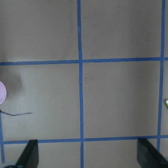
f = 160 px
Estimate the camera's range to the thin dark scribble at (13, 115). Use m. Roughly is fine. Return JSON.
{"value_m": 0.49}
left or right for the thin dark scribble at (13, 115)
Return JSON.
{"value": "left"}
